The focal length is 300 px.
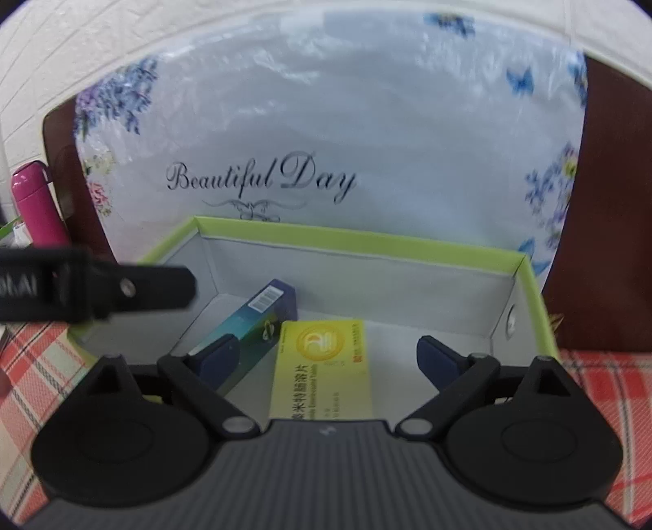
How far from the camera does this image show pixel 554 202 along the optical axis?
16.1 centimetres

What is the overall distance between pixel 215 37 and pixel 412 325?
0.278 meters

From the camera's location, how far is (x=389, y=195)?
7.80 inches

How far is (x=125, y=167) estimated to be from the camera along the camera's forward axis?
250 millimetres

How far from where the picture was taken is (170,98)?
19.9 centimetres

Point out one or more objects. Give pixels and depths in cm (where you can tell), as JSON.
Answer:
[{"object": "blue-teal carton", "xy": [257, 318], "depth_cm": 22.1}, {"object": "yellow medicine carton", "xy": [322, 367], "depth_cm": 20.4}, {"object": "pink bottle", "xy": [35, 208]}, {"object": "lime-green box", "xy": [367, 241], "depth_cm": 21.6}]

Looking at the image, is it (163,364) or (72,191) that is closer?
(163,364)

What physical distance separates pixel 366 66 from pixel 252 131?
93 millimetres

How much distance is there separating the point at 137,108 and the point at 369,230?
23.6cm

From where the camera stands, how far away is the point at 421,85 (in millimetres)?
153

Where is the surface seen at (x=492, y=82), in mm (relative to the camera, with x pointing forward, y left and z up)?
(137, -99, 108)

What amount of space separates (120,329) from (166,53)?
0.729 ft

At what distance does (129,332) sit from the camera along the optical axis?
7.17 inches

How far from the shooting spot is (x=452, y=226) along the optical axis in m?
0.196

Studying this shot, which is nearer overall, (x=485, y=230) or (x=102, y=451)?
(x=102, y=451)

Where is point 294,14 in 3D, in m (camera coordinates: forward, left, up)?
(0.150, 0.022, 0.166)

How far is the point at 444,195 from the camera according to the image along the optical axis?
186 millimetres

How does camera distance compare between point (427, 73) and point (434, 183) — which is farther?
point (434, 183)
